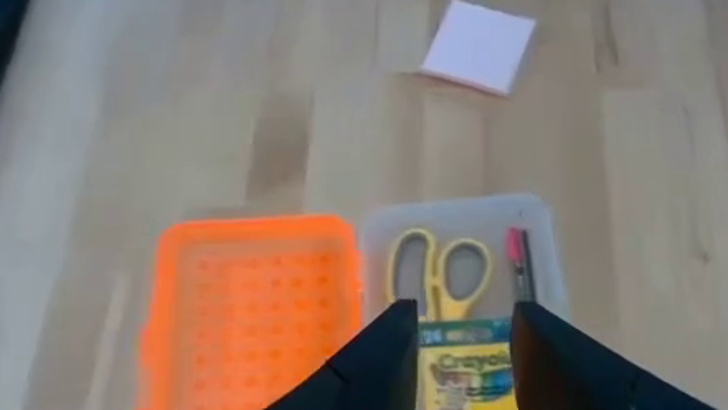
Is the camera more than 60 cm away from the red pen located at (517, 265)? No.
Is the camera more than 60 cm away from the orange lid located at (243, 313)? No.
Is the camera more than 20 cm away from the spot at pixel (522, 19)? Yes.
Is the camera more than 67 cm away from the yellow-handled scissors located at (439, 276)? No.
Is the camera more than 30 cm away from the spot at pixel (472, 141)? Yes.
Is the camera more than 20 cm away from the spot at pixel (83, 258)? Yes.
